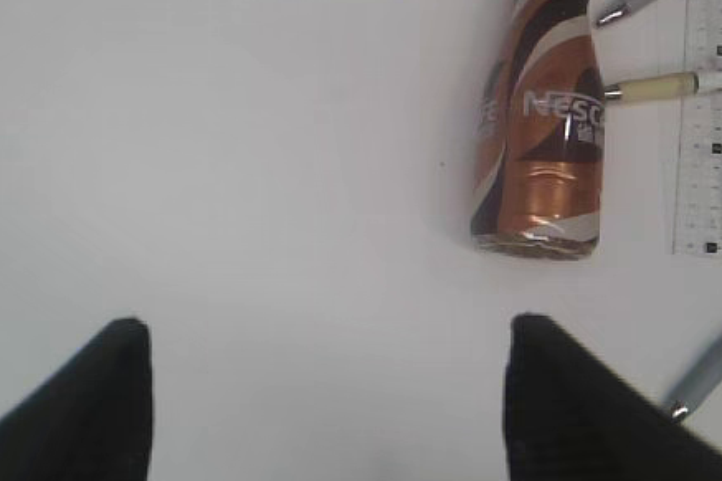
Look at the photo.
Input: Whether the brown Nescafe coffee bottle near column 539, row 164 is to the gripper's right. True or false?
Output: true
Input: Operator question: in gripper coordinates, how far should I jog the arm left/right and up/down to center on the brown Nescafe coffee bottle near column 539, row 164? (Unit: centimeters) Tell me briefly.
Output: Go 9.4 cm to the right and 5.6 cm down.
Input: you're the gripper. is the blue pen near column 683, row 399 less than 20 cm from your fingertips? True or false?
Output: false
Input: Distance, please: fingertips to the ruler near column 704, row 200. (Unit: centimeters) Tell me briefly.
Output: It measures 34.6 cm.
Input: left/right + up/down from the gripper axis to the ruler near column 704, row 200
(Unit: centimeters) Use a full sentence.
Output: It's 19.0 cm to the right and 9.2 cm down in the gripper's frame.
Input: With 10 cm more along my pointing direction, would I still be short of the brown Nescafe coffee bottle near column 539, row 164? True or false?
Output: true
